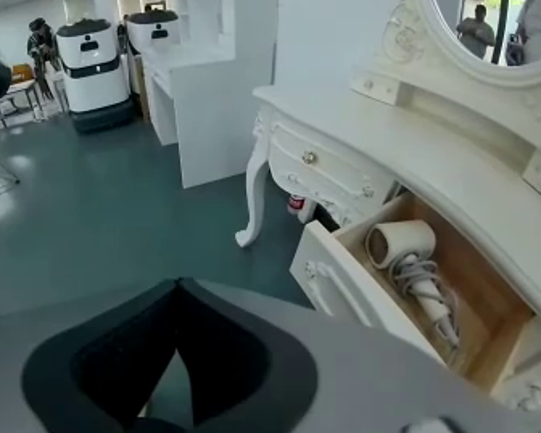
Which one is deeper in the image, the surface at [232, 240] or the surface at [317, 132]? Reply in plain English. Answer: The surface at [232, 240] is deeper.
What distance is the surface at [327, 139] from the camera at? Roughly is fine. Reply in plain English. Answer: 57 cm, roughly.
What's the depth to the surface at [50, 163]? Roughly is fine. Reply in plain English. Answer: That's 143 cm.
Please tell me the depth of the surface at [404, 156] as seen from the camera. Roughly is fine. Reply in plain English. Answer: That's 49 cm.
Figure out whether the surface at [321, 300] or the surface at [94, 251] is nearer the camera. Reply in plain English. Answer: The surface at [321, 300] is in front.
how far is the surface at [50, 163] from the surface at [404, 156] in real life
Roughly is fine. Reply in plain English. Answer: approx 229 cm
